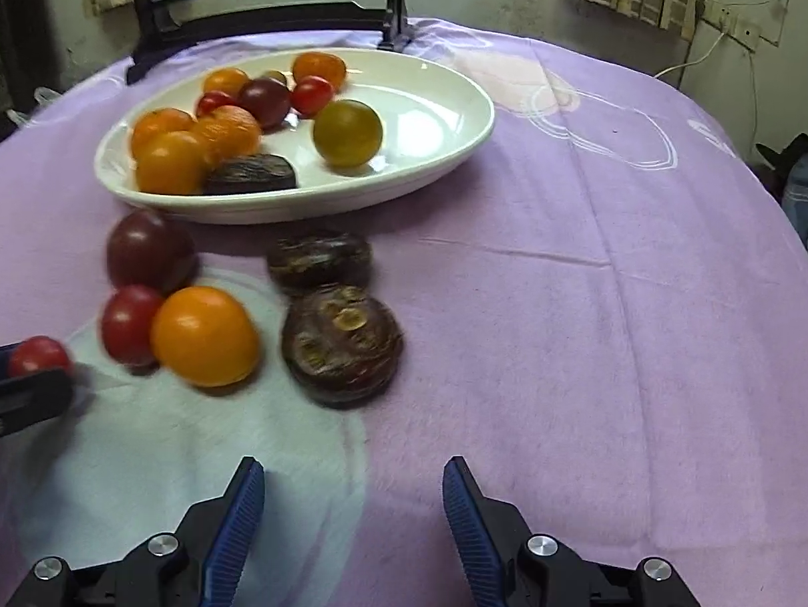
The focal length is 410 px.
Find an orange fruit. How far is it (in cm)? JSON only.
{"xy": [202, 336], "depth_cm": 12.8}
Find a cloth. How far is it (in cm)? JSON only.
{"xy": [628, 348], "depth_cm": 14.9}
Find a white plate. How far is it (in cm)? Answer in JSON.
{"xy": [436, 115], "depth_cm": 24.4}
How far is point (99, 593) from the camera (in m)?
0.062
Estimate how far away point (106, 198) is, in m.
0.221
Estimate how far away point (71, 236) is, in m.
0.203
